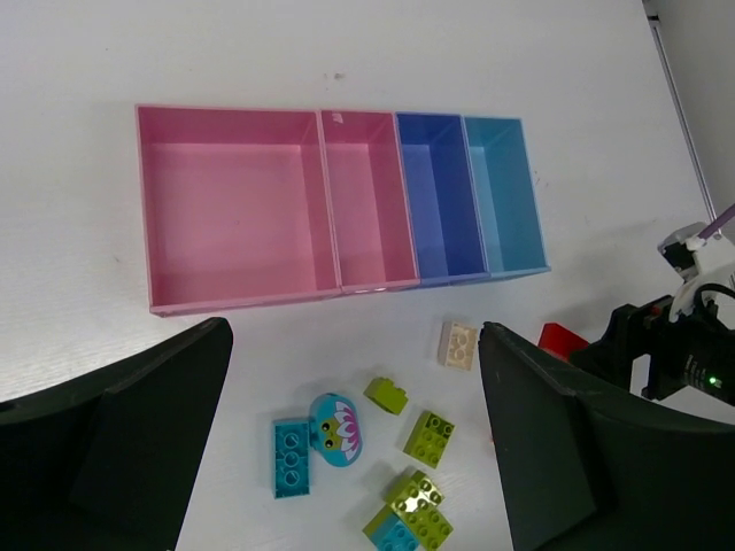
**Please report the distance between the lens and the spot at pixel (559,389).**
It's roughly 87 mm from the lens.

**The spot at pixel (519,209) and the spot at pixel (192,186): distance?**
I'd say 337 mm.

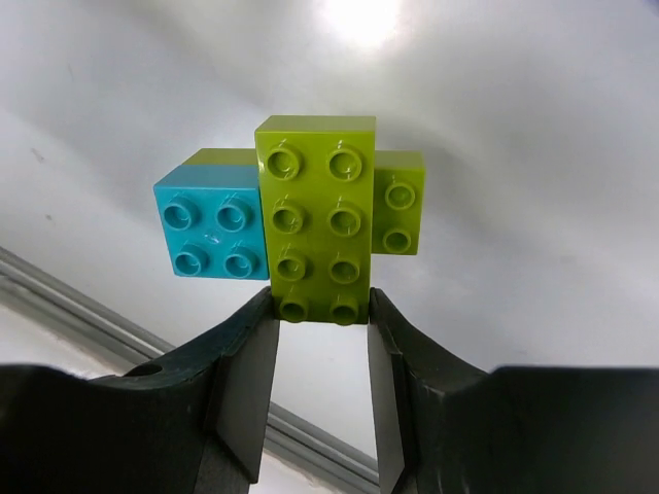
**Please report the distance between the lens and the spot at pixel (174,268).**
It's roughly 123 mm from the lens.

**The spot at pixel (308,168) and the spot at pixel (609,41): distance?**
I'd say 148 mm.

